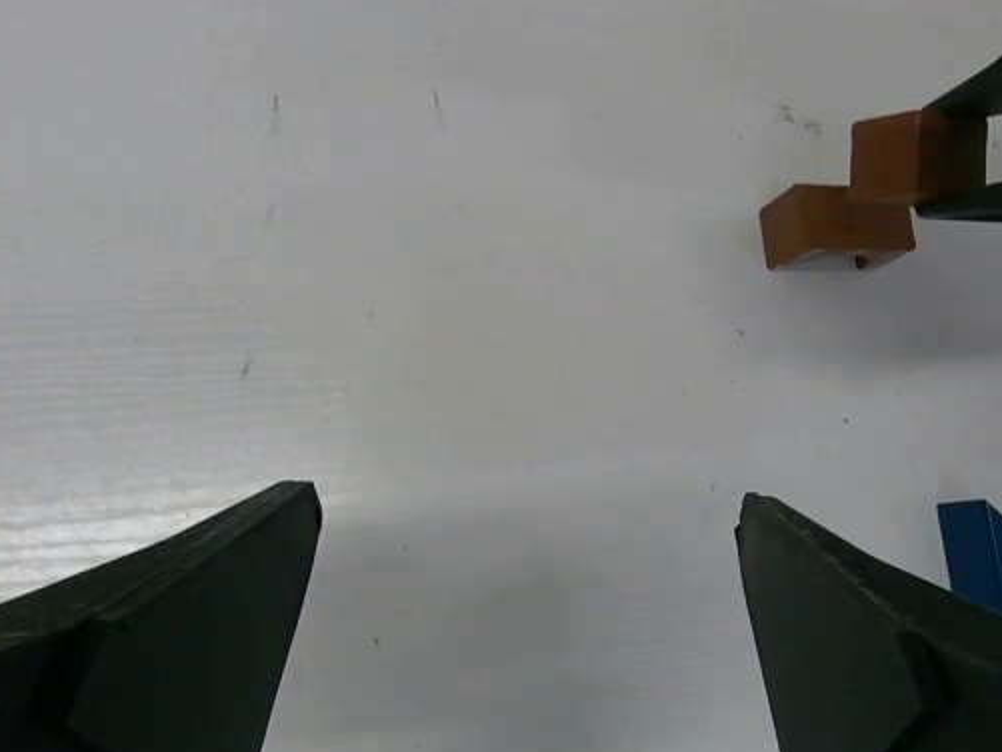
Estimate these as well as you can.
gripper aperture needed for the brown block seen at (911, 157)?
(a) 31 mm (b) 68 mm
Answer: (a) 31 mm
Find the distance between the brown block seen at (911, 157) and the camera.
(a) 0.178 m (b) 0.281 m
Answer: (b) 0.281 m
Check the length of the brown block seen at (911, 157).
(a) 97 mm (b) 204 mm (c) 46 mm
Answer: (c) 46 mm
